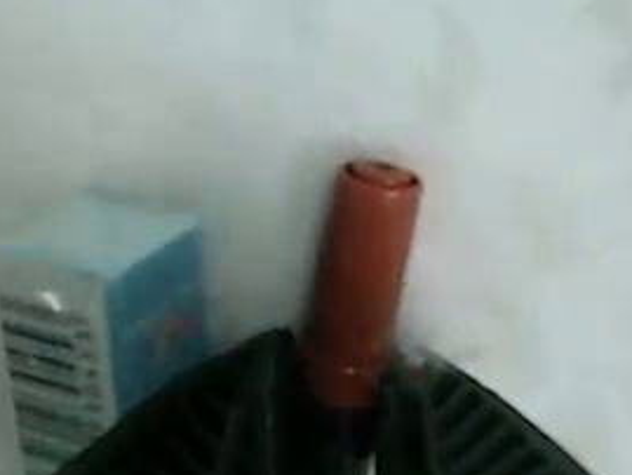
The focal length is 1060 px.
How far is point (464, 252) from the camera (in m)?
0.140
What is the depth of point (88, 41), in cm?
13.3
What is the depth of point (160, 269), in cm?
13.2
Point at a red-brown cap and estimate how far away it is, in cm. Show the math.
Location: (365, 257)
Opposite edges: (333, 408), (381, 164)
Size in pixels = √((381 - 333)² + (408 - 164)²) = 249 px
True size ≈ 3.2 cm
Depth = focal length · true size / size in pixels = 1060 · 3.2 / 249 = 13.6 cm
